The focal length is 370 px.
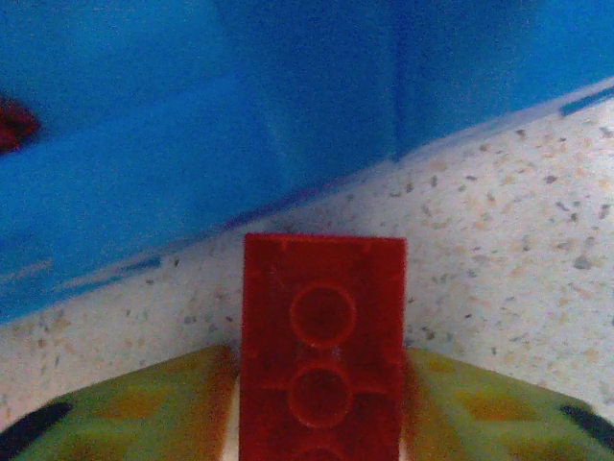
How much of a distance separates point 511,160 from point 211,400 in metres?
0.091

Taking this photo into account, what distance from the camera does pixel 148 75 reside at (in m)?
0.092

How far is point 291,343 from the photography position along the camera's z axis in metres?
0.075

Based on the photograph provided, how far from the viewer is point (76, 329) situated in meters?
0.096

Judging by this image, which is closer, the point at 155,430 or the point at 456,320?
the point at 155,430

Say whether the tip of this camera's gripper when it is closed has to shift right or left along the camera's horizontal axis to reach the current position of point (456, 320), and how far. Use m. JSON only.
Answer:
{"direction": "right", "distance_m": 0.037}

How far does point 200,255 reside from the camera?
9.5 cm

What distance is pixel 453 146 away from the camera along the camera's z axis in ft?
0.311

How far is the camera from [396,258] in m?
0.073

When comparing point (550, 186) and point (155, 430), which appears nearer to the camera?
point (155, 430)

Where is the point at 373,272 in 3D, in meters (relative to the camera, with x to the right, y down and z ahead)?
(0.013, 0.008, 0.074)

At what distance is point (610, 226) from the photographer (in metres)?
0.094

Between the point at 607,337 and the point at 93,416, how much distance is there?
0.383ft

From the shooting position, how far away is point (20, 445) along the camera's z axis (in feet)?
0.174

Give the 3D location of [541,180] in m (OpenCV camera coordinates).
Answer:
(0.060, -0.013, 0.095)

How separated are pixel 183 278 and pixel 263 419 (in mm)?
40

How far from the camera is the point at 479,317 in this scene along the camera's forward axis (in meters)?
0.095

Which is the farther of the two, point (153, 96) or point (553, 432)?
point (153, 96)

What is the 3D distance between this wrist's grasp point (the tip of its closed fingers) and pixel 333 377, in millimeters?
21

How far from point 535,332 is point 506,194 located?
3.6 centimetres

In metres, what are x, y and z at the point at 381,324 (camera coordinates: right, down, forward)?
(0.015, 0.019, 0.074)

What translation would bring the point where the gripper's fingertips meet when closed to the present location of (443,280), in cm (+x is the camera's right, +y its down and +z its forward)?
(3.4, -2.1, 0.2)

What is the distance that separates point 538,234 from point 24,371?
137 mm
